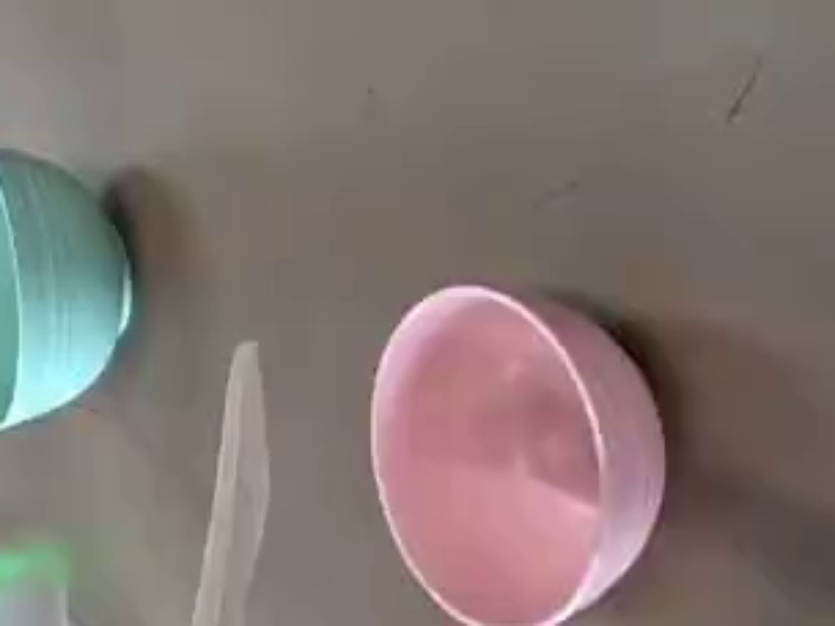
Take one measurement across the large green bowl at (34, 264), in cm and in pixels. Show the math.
True size ≈ 16.8 cm
Opposite edges: (26, 158), (47, 412)
Apparent size = sqrt((47 - 26)^2 + (412 - 158)^2) = 255 px
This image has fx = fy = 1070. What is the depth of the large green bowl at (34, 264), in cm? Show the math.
Depth = focal length * true size / apparent size = 1070 * 16.8 / 255 = 70.5 cm
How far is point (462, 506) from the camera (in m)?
0.411
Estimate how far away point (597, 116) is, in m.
0.370
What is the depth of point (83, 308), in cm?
69.2
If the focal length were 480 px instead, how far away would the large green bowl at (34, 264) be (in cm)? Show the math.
Depth = focal length * true size / apparent size = 480 * 16.8 / 255 = 31.6 cm
